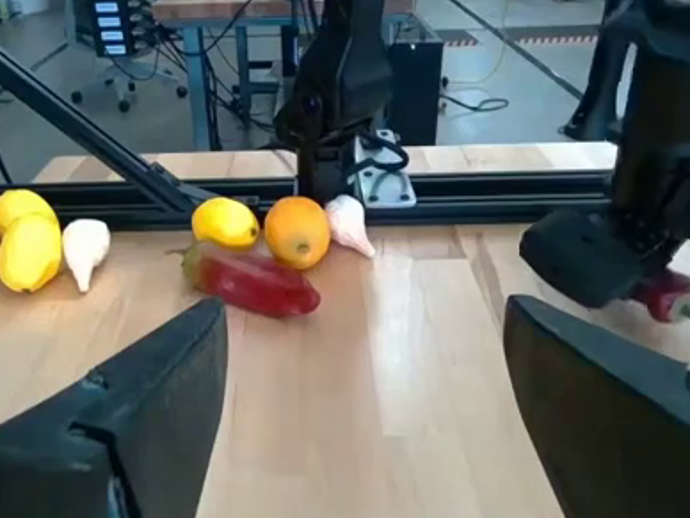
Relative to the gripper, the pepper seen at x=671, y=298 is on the right.
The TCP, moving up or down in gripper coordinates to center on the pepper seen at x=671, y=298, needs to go 5.4 inches down.
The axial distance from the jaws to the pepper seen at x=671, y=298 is 10.9 inches.
